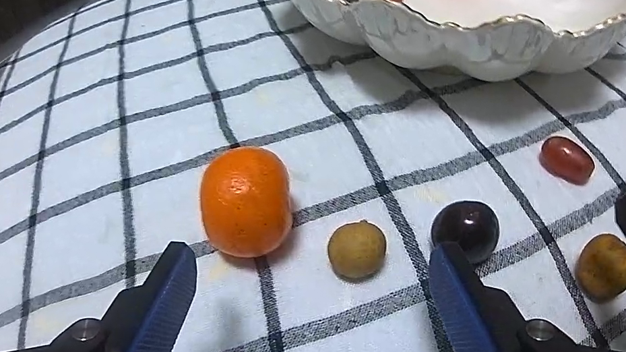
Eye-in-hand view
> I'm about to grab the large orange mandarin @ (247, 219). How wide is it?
Around 34mm.
